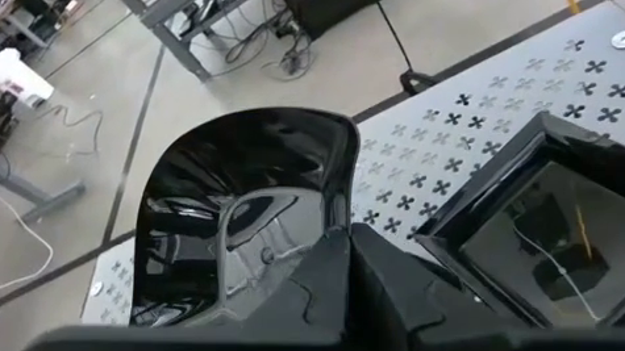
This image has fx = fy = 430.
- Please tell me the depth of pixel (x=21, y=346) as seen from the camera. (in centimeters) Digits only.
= 214.8
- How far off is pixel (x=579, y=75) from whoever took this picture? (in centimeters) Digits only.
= 17.2
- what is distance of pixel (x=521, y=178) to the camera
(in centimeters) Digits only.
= 15.3
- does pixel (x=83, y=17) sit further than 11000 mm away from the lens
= no
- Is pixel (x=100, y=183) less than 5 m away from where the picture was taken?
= yes
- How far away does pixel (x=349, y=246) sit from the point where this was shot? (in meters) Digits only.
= 0.092
